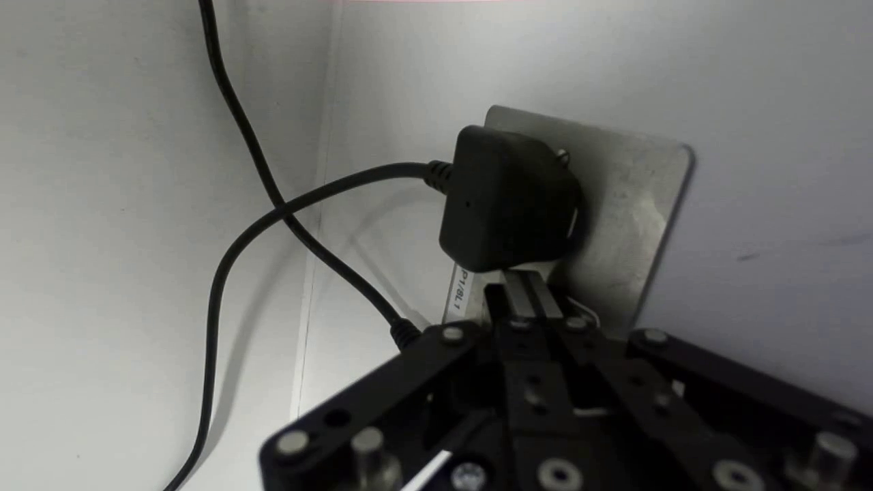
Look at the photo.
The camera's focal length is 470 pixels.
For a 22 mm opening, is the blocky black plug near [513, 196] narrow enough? No
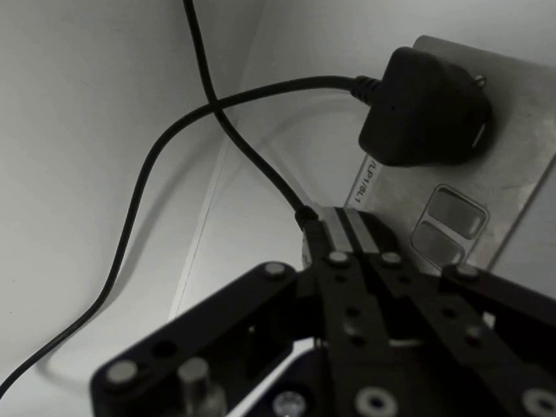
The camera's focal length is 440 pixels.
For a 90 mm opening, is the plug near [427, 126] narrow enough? Yes
